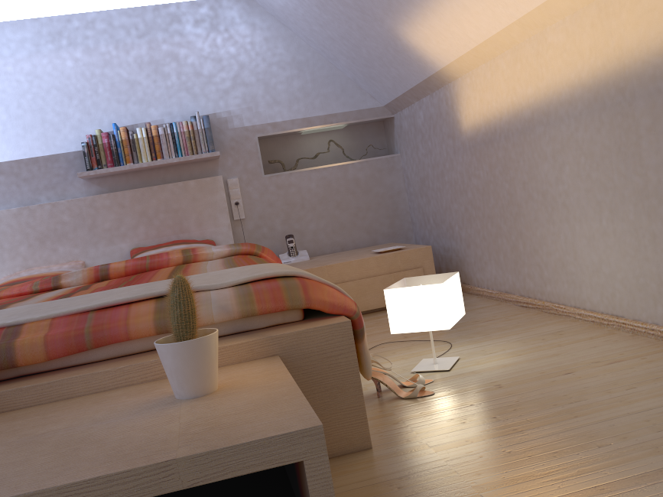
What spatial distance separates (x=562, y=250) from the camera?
3.00 metres

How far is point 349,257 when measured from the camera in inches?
166

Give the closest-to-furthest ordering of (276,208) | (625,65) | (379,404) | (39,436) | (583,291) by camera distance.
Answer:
(39,436) < (379,404) < (625,65) < (583,291) < (276,208)

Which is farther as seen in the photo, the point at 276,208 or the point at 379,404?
the point at 276,208

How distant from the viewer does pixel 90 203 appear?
447cm

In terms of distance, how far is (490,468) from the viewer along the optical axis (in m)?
1.59

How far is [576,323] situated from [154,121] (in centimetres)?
309

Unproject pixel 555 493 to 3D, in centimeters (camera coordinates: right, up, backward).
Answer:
(47, -51, -142)

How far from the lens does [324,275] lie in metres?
3.94

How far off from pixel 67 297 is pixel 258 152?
2459mm

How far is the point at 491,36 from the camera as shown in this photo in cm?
314

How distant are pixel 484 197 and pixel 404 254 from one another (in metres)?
0.61

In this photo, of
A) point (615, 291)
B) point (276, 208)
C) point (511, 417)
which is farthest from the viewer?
point (276, 208)

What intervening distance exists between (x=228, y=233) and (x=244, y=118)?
817 millimetres

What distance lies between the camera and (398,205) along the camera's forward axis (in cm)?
499

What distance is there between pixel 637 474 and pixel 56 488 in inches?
45.3

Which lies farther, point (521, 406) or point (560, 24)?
point (560, 24)

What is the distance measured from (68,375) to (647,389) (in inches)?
62.5

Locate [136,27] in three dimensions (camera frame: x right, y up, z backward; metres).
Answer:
(-1.32, 1.50, -4.58)

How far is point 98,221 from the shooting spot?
448 cm

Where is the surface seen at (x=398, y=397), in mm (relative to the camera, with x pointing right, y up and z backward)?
(224, -498, -2259)

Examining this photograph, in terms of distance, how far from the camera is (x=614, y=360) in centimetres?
227

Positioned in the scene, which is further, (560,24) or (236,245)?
(236,245)
